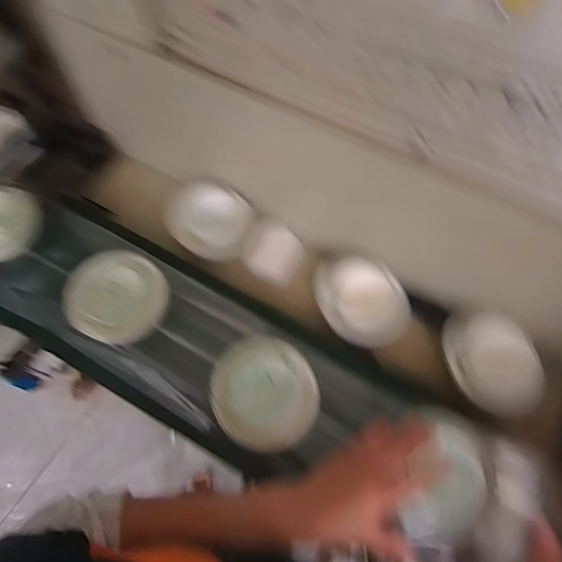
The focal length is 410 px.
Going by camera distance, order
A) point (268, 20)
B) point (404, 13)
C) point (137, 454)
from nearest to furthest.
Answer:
point (404, 13)
point (268, 20)
point (137, 454)

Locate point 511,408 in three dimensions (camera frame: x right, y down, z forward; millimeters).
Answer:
(285, 160, 512)

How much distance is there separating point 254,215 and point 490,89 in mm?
330

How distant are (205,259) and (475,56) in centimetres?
37.9

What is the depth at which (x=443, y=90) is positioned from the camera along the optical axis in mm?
380

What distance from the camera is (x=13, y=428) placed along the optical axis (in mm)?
1213

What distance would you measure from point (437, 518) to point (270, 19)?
50.9 centimetres

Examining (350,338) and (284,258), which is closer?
(350,338)

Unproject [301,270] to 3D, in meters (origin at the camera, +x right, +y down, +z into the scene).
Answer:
(0.029, -0.013, 0.611)

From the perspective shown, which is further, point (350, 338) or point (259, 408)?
point (350, 338)

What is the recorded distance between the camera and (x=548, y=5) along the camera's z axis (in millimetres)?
311

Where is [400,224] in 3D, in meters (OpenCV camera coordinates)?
(0.171, -0.078, 0.605)

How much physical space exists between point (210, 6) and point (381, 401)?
54.2cm

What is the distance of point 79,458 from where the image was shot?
120.9 cm

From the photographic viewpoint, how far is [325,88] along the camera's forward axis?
1.474 ft

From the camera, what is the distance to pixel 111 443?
1.227 metres

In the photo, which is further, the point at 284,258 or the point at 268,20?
the point at 284,258

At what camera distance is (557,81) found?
338 millimetres

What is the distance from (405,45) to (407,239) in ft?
0.934

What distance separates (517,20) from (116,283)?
0.445 m

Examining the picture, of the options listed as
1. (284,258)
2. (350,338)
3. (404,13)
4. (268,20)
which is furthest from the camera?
(284,258)

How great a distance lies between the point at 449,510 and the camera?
0.393 meters

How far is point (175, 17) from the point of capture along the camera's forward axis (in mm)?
457
